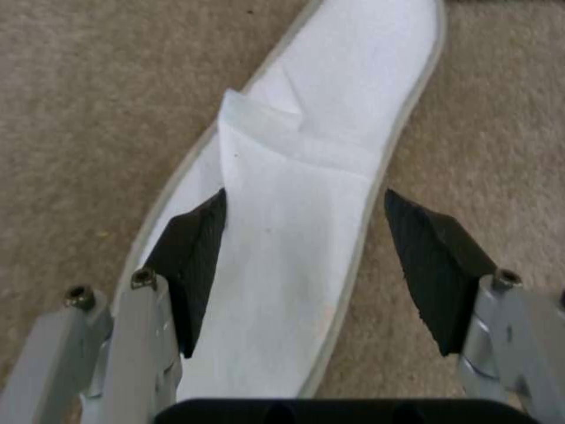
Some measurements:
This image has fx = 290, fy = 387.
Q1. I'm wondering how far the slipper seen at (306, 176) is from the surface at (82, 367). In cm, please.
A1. 12cm.

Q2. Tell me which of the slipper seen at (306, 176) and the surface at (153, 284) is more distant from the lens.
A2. The slipper seen at (306, 176).

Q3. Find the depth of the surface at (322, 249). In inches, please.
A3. 6in.

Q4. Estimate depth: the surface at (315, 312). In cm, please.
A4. 16cm.

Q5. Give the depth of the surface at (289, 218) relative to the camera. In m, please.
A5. 0.16m.

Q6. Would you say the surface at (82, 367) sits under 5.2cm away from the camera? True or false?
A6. False.

